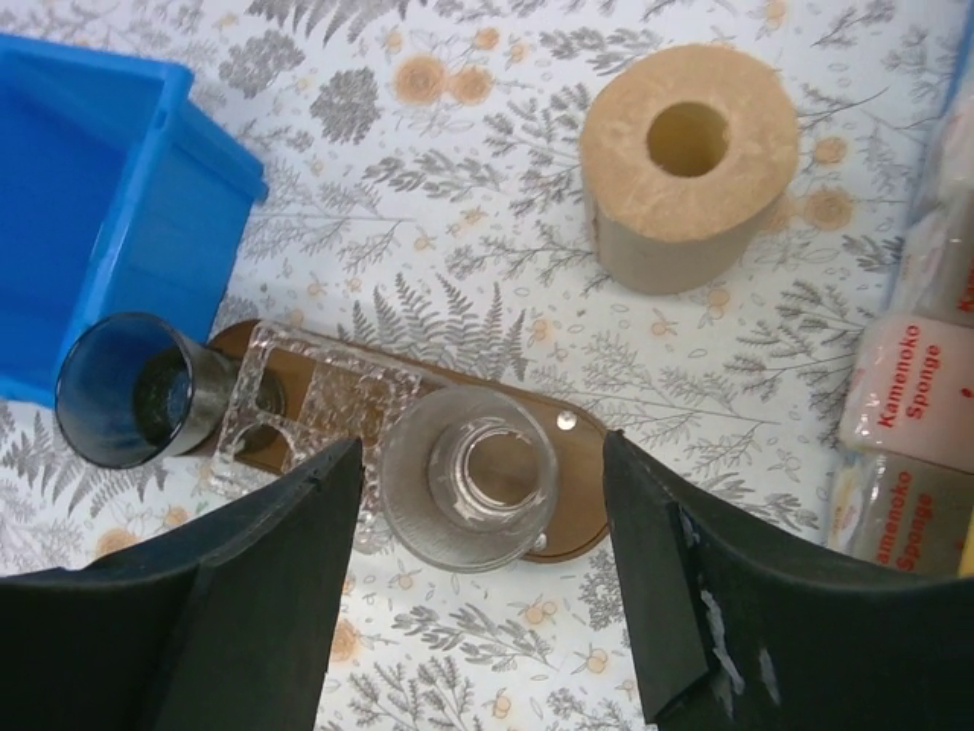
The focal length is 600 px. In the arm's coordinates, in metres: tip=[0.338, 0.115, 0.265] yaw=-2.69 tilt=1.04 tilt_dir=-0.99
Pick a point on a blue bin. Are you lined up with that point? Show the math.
Blue bin: pixel (130, 194)
Going straight down, the gripper lands at: (543, 456)
Gap right in the image: about -0.244 m
Gap up in the image: about 0.153 m
Image right, in the arm's axes = (cos(yaw), sin(yaw)) = (cos(-2.69), sin(-2.69)) = (-0.900, -0.436)
Image up, in the arm's axes = (-sin(yaw), cos(yaw)) = (0.436, -0.900)
Move = gap right * image right + gap up * image up = -0.244 * (-0.900, -0.436) + 0.153 * (0.436, -0.900) = (0.286, -0.031) m
New position = tip + move = (0.338, 0.115) + (0.286, -0.031) = (0.624, 0.084) m
Length of the move = sqrt(0.286^2 + (-0.031)^2) = 0.288 m
Lined up (within 0.02 m)? 0.288 >= 0.02, so no
